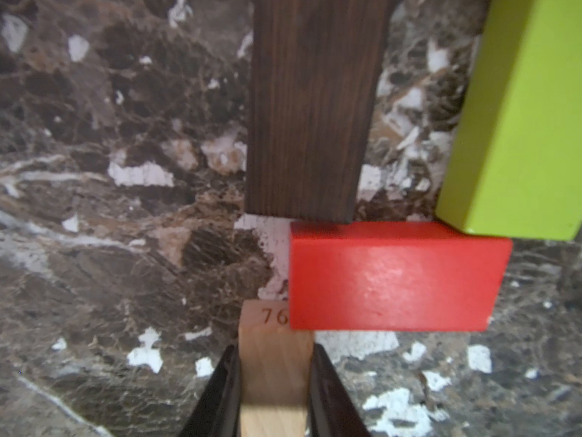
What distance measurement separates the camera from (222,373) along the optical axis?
74mm

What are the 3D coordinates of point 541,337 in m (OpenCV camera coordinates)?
(0.095, 0.042, 0.100)

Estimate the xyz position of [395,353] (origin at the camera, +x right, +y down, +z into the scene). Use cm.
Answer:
(4.1, 5.0, 10.1)

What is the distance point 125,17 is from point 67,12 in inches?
0.63

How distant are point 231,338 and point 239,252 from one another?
3.5 cm

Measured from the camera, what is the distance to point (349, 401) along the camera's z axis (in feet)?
0.223

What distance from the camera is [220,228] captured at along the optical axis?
8.3 centimetres

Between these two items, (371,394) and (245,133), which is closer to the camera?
(245,133)

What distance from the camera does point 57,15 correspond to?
0.063 metres

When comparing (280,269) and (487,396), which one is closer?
(280,269)

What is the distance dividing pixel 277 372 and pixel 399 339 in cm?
4.9

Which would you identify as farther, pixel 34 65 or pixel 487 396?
pixel 487 396

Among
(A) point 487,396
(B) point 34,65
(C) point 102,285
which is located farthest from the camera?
(A) point 487,396

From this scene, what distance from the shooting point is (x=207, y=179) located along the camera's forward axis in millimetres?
78

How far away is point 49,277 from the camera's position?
8.7cm

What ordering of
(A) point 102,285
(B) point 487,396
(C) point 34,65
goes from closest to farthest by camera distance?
(C) point 34,65
(A) point 102,285
(B) point 487,396

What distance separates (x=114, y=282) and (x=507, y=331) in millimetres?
149

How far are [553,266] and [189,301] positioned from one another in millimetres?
130

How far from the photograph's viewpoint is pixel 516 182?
6.6 cm

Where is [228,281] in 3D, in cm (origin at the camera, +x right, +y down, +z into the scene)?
(-2.3, 2.2, 8.9)

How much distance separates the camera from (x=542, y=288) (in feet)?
0.307

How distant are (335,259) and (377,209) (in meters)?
0.025

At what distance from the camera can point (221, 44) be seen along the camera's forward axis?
0.066 metres
